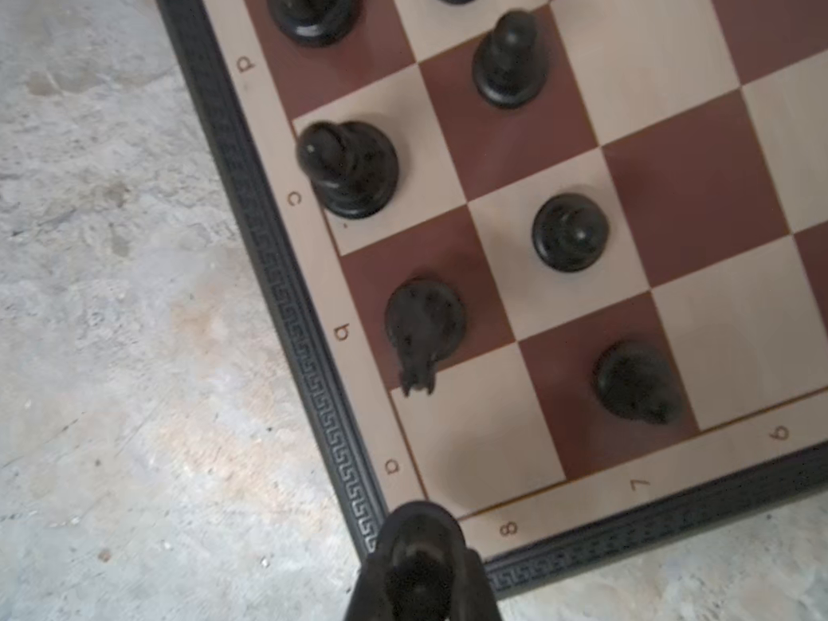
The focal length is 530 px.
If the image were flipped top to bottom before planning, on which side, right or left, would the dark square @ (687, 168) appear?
right
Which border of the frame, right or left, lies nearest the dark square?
right
